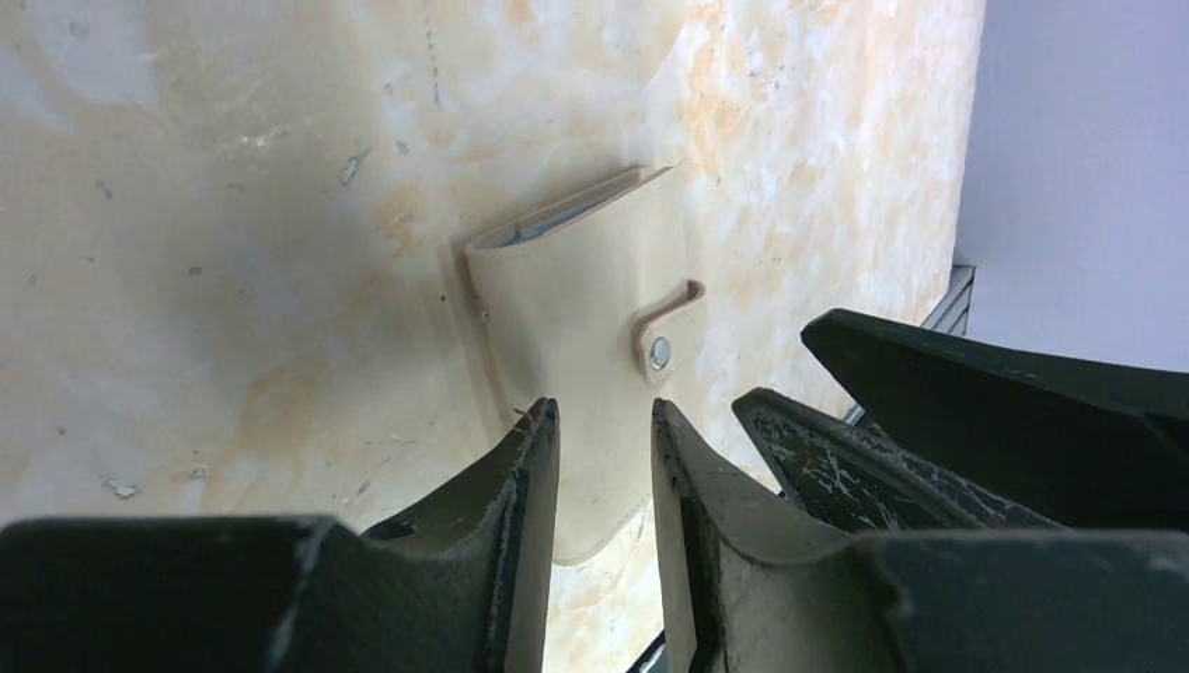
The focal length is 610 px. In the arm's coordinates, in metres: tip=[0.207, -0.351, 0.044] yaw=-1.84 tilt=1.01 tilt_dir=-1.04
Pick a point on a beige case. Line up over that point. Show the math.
Beige case: at (592, 302)
Where the gripper would land: (514, 387)
Offset right in the image ≈ 0.012 m
Offset up in the image ≈ 0.025 m
Image right, in the arm's axes = (cos(yaw), sin(yaw)) = (cos(-1.84), sin(-1.84)) = (-0.266, -0.964)
Image up, in the arm's axes = (-sin(yaw), cos(yaw)) = (0.964, -0.266)
Move = offset right · image right + offset up · image up = 0.012 · (-0.266, -0.964) + 0.025 · (0.964, -0.266) = (0.021, -0.018) m
Target = tip + move = (0.207, -0.351) + (0.021, -0.018) = (0.228, -0.369) m
Length of the move = √(0.021² + (-0.018)²) = 0.028 m
Lined up before moving (within 0.02 m)? 0.028 ≥ 0.02, so no
